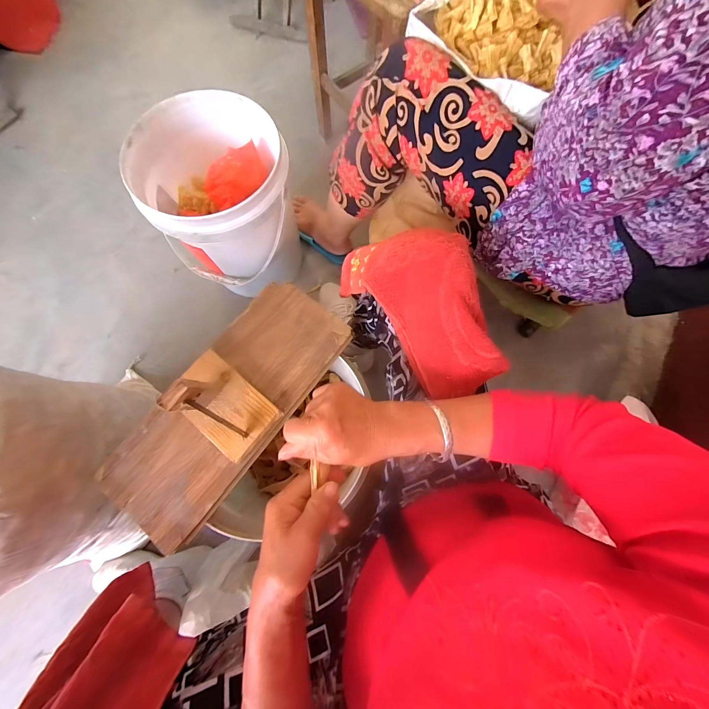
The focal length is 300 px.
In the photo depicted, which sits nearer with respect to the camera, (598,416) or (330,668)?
(598,416)

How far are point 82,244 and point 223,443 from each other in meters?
0.916

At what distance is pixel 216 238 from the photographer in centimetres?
54.5

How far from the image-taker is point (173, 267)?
2.791 ft

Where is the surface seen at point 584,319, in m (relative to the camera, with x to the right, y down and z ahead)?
(0.591, -0.089, 0.775)

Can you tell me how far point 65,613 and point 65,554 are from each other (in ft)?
1.513

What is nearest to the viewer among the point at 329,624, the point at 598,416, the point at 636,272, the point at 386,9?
the point at 598,416

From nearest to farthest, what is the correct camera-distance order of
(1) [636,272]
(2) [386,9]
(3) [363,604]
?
(3) [363,604] < (1) [636,272] < (2) [386,9]

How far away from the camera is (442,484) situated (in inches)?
15.92

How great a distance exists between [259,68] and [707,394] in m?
1.618

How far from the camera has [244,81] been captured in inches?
42.47

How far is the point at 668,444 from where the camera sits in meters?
0.224

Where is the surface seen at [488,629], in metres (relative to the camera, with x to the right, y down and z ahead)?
(0.098, 0.201, 0.221)

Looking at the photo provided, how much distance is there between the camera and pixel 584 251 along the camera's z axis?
1.359 ft

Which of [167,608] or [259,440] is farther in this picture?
[167,608]

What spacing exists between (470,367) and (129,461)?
18.84 inches

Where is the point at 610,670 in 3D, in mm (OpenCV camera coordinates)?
(137, 169, 161)

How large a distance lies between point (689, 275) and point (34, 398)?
2.924 feet

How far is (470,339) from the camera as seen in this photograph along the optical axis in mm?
343

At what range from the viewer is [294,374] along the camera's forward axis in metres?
0.449

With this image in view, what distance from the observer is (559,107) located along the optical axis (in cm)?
31.8

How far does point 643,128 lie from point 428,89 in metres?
0.272

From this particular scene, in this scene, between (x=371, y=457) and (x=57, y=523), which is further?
(x=57, y=523)
